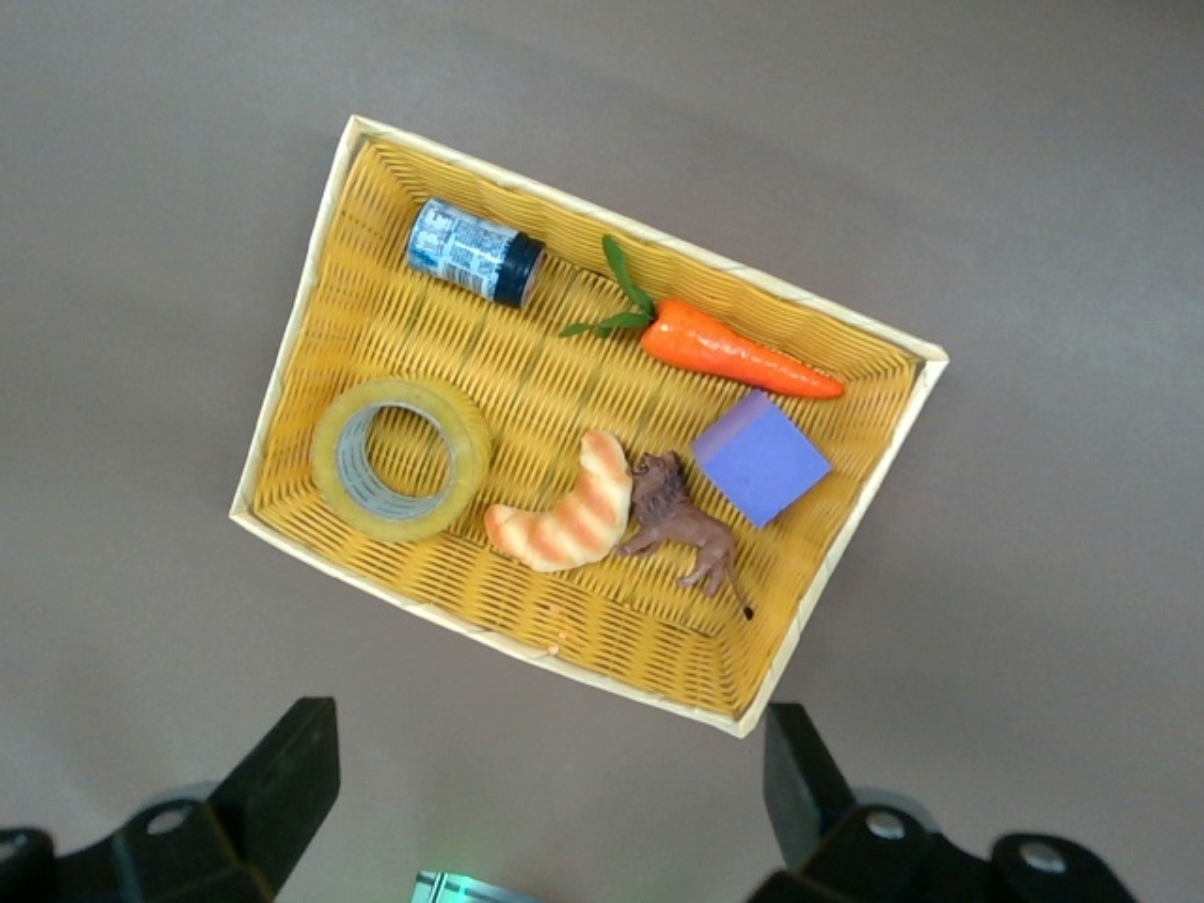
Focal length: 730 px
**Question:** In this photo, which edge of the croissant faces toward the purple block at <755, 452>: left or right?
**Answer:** right

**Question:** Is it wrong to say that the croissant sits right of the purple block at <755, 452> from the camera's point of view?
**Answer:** yes

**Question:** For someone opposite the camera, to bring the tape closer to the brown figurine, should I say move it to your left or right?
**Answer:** left

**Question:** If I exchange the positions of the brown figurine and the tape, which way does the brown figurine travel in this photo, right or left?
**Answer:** left

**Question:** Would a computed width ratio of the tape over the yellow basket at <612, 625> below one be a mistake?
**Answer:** no

